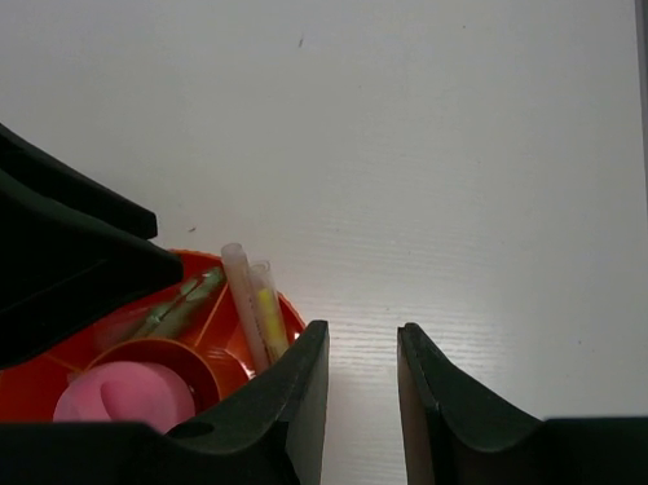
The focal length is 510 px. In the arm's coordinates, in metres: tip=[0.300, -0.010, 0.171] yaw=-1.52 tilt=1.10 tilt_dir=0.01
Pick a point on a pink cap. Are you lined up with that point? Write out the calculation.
Pink cap: pixel (124, 389)
Going straight down, the gripper lands at: (341, 361)
Gap right in the image ≈ -0.078 m
Gap up in the image ≈ -0.017 m
Image right, in the arm's axes = (cos(yaw), sin(yaw)) = (cos(-1.52), sin(-1.52)) = (0.051, -0.999)
Image up, in the arm's axes = (-sin(yaw), cos(yaw)) = (0.999, 0.051)
Move = gap right × image right + gap up × image up = -0.078 × (0.051, -0.999) + (-0.017) × (0.999, 0.051) = (-0.021, 0.077) m
New position = tip + move = (0.300, -0.010) + (-0.021, 0.077) = (0.279, 0.067) m
Distance to move = √((-0.021)² + 0.077²) = 0.080 m
Lined up (within 0.02 m)? 0.080 ≥ 0.02, so no
